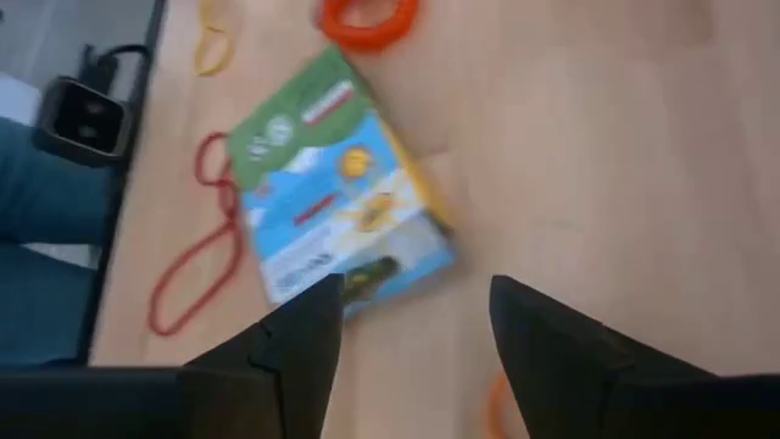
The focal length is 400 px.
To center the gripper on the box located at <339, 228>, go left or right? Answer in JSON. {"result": "left"}
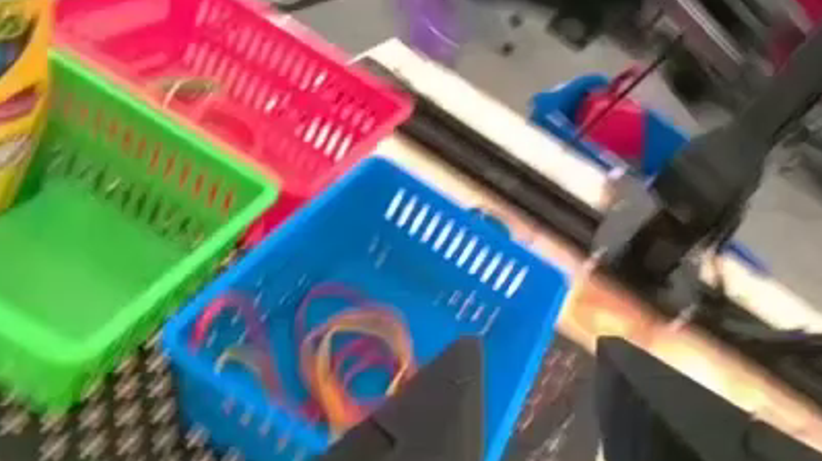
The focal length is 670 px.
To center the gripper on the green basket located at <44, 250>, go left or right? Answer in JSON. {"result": "left"}
